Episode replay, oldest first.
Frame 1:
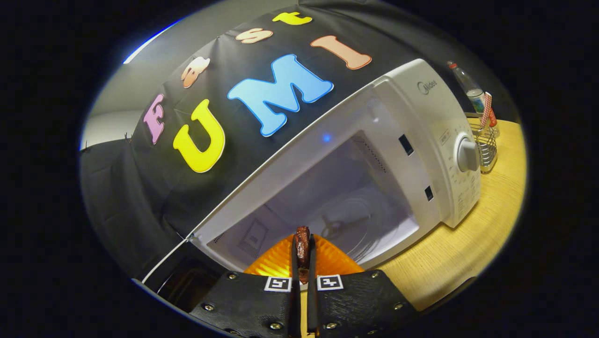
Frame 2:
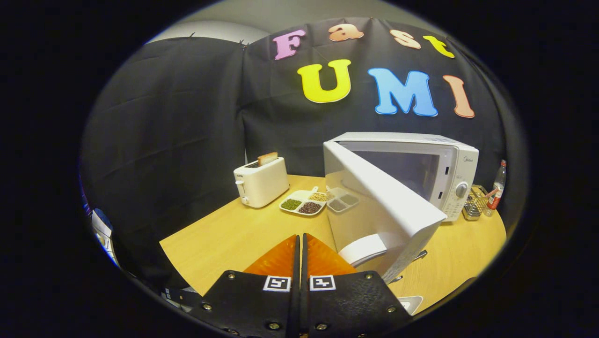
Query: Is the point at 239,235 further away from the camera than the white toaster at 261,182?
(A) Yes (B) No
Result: B
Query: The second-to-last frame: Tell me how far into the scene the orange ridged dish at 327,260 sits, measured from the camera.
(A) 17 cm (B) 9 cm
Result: B
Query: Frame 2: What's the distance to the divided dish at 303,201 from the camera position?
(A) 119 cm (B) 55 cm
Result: B
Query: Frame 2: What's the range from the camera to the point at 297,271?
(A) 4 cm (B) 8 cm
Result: B
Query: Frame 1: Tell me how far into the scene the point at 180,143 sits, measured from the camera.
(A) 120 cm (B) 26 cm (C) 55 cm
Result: C
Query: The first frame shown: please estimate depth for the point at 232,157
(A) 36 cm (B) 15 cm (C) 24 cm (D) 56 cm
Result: D
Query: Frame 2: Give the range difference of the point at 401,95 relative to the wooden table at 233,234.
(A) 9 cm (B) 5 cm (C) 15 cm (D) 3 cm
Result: C
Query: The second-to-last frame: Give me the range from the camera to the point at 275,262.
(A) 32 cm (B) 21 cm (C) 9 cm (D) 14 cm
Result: C
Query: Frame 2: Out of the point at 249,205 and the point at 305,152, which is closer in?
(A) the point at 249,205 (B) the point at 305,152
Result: A
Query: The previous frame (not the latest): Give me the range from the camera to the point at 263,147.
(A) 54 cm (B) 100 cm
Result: A
